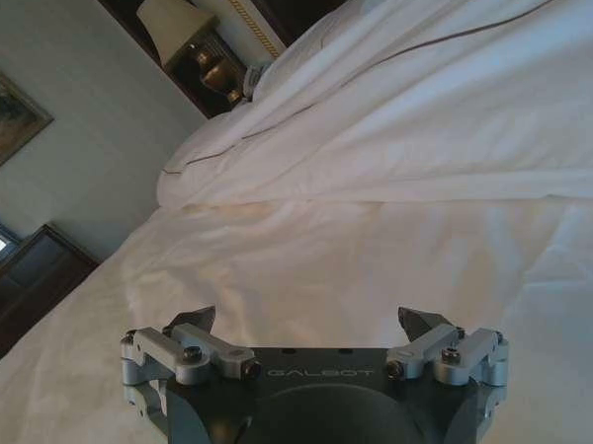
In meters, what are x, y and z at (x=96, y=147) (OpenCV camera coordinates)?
(-1.612, -0.602, 3.081)

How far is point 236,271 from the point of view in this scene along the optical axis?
1.797 feet

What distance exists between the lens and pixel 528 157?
0.285 m

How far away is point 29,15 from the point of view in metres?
2.832

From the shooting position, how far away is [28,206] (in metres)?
2.871

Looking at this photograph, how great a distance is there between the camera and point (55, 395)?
67.0 centimetres

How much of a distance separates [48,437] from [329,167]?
56.8cm

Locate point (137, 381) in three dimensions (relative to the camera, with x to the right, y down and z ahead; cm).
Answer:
(-6.3, 6.4, 15.2)

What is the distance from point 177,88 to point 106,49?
0.609 m

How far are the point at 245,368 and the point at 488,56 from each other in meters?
0.338

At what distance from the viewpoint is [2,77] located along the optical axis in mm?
2769

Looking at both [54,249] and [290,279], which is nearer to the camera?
[290,279]

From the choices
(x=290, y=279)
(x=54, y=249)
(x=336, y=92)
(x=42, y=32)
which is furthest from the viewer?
(x=42, y=32)

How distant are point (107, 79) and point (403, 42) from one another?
10.726 ft

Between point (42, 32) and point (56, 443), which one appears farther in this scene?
point (42, 32)

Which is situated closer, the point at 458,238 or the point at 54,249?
the point at 458,238

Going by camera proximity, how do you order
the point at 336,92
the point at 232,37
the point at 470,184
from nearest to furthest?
the point at 470,184, the point at 336,92, the point at 232,37

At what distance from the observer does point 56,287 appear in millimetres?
2604

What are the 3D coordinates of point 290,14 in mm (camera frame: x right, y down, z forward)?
(-30, -967, 1799)

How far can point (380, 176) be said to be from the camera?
0.411 meters

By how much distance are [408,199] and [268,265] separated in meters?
0.204

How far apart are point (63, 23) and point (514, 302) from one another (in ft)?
12.033

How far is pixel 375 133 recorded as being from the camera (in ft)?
1.360
